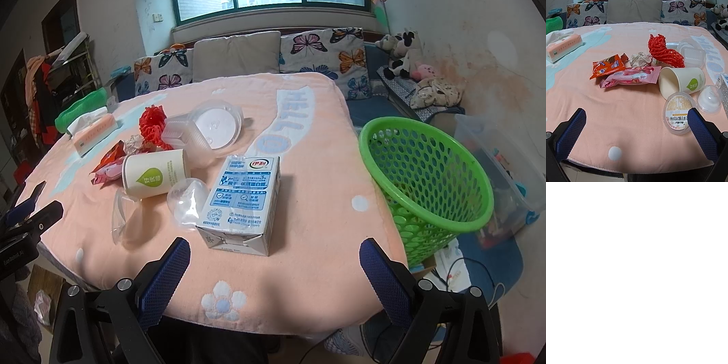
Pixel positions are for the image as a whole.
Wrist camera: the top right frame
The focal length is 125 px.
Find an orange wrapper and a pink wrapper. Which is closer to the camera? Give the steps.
Orange wrapper: at (608, 66), depth ≈ 29.8 cm
Pink wrapper: at (630, 77), depth ≈ 23.8 cm
Depths: 23.8 < 29.8
Closer: pink wrapper
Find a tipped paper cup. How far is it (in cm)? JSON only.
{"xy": [681, 81], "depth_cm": 20.6}
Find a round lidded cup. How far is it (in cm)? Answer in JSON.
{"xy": [678, 114], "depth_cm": 19.0}
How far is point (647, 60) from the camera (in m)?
0.289
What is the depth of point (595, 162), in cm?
15.5
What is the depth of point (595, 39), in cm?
53.4
